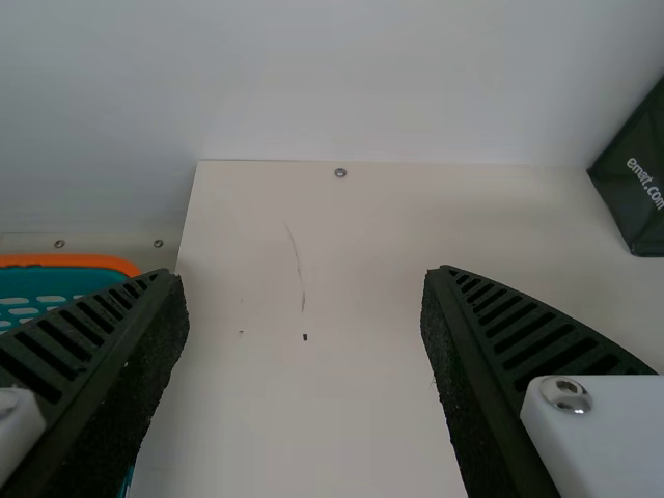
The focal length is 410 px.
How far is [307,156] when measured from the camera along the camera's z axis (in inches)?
18.90

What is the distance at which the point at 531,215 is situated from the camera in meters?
0.459

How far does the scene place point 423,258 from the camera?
419 mm

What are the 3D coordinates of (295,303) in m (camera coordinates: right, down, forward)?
(-0.035, 0.058, 0.383)

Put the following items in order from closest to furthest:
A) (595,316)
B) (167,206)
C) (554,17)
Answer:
(554,17) < (595,316) < (167,206)

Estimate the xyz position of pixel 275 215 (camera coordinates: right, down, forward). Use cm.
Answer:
(-6.1, -3.0, 44.0)

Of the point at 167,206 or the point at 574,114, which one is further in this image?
the point at 167,206

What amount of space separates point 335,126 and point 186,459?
34.5 cm

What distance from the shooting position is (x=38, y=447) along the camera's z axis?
0.063m

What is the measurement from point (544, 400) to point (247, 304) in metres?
0.339

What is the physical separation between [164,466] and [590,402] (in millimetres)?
327

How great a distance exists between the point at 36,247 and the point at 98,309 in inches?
23.53

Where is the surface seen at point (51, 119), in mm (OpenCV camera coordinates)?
(-299, -131, 427)

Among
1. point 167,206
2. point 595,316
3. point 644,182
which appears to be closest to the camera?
point 595,316

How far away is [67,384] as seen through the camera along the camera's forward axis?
7.3cm

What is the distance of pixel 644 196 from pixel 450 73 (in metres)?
0.249

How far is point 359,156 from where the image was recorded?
0.483m

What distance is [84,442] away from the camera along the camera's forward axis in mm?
67

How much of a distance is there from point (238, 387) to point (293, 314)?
7.9 cm

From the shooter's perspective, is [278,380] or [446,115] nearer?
[278,380]

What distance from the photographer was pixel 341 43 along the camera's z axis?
0.369 meters

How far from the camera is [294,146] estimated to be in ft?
1.538

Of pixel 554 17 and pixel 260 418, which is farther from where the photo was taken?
pixel 554 17
